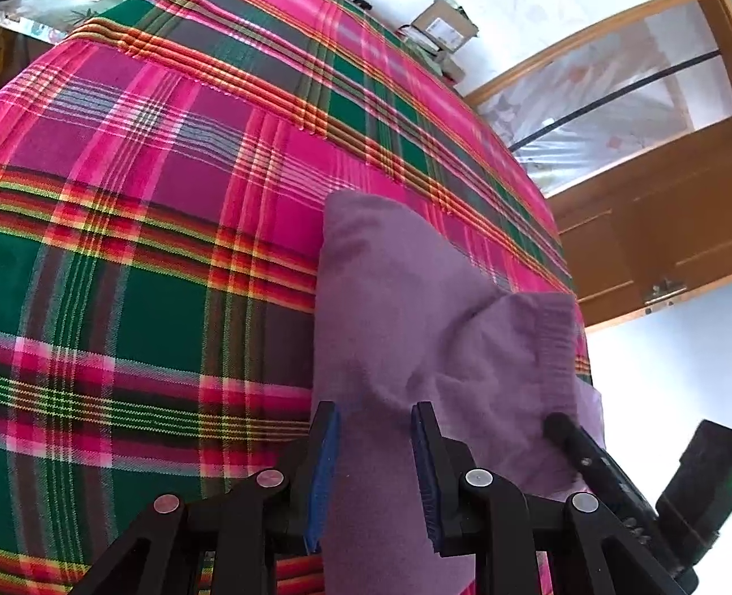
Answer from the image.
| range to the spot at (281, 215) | 0.177m. |
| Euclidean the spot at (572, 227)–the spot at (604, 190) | 0.315m. |
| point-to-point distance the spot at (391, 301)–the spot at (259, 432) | 0.082m. |
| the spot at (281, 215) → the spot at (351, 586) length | 0.174m. |
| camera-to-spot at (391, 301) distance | 0.160m. |
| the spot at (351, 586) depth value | 0.098m. |
